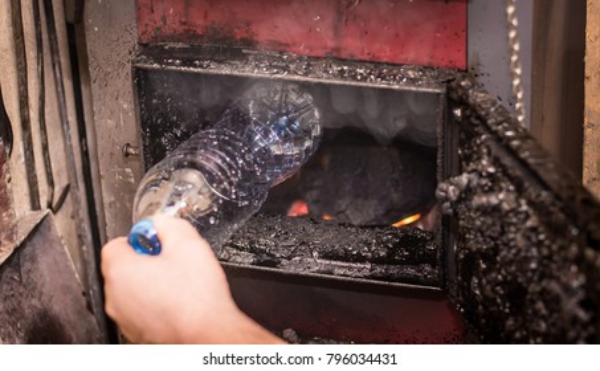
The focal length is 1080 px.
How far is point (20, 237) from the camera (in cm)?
117.7
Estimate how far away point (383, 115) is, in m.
1.104
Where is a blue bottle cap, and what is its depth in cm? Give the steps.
Pixel: (145, 237)
Edge pixels: (137, 223), (152, 255)
Size in pixels = √((152 − 137)² + (255 − 223)²) = 35 px
True size ≈ 3.0 cm
Depth = focal length × true size / size in pixels = 1080 × 3.0 / 35 = 92.6 cm
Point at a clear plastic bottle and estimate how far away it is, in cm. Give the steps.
Pixel: (231, 164)
Edge pixels: (130, 243), (313, 101)
Size in pixels = √((313 − 130)² + (243 − 101)²) = 232 px
True size ≈ 24.4 cm
Depth = focal length × true size / size in pixels = 1080 × 24.4 / 232 = 113.6 cm
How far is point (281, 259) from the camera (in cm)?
111.0
